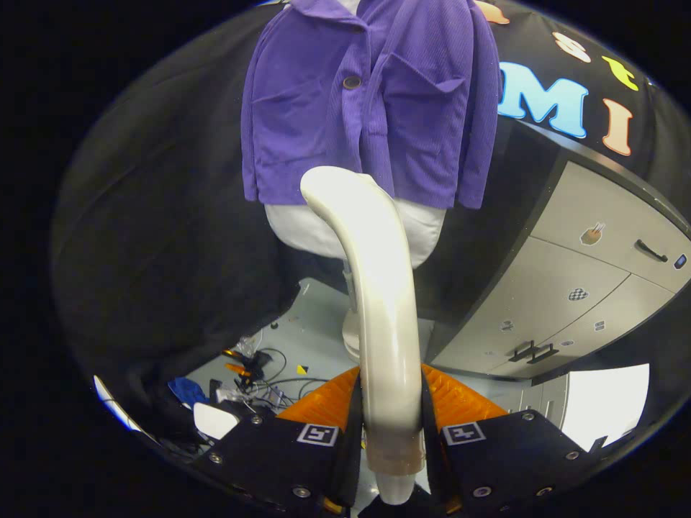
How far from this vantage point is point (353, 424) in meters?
0.073

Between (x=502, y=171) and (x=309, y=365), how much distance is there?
3.945 feet

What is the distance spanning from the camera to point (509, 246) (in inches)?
11.60

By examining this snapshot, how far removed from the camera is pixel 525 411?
0.162ft

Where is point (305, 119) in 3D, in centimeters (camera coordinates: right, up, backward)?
(-6.2, 20.8, -25.5)

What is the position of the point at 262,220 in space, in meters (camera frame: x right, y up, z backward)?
(-0.357, 0.186, -0.951)

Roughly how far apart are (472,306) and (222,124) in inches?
39.68

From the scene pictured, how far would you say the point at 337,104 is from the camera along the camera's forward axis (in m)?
0.218

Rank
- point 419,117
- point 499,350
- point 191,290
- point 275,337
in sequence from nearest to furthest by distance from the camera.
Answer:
point 419,117, point 499,350, point 191,290, point 275,337

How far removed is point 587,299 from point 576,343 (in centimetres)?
29.3

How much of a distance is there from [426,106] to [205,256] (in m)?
0.930

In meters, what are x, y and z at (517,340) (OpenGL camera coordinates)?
(0.460, -0.259, -0.481)

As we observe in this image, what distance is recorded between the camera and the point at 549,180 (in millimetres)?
186

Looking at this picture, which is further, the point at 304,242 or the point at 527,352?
the point at 527,352

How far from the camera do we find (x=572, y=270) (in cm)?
25.1

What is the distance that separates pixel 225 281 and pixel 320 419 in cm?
102.7

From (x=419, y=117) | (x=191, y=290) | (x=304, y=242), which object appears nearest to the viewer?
(x=419, y=117)

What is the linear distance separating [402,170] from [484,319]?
0.423 m

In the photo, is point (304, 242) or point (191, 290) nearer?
point (304, 242)

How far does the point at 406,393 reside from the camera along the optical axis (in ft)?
0.286

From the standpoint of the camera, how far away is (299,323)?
4.170 feet

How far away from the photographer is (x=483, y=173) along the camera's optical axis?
0.261 meters

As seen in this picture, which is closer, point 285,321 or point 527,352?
point 527,352
